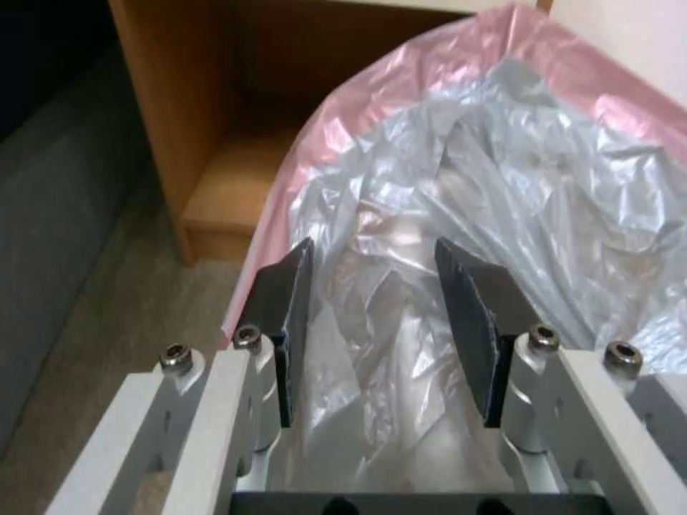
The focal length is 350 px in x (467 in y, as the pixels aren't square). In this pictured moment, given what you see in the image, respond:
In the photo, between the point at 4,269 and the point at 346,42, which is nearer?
the point at 4,269

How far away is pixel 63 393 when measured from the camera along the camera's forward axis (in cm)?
39.1

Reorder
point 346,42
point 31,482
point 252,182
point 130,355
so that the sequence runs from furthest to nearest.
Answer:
point 346,42 > point 252,182 > point 130,355 > point 31,482

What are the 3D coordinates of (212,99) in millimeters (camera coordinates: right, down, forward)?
(-194, -174, 512)

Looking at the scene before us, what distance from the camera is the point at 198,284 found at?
18.76 inches

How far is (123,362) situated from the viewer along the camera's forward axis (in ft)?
1.357

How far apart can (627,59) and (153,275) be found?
82.2 cm

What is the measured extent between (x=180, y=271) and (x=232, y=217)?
106mm

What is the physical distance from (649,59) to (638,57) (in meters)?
0.020

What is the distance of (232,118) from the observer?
22.45 inches

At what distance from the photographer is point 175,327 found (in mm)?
442

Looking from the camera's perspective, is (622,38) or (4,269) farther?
(622,38)

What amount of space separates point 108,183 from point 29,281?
0.528ft

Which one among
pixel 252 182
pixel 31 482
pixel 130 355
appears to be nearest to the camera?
pixel 31 482

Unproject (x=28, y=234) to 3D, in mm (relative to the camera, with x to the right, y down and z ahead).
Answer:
(-346, -18, 377)

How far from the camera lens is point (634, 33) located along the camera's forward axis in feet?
1.904

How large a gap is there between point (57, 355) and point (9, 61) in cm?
25.2

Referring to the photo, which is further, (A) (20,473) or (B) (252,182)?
(B) (252,182)

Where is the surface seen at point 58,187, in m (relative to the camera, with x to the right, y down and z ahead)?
(-0.343, -0.062, 0.413)

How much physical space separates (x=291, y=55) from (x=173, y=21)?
0.782 feet

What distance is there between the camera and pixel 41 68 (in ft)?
1.119

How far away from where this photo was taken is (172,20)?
1.294 feet

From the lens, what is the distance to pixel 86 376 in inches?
15.84
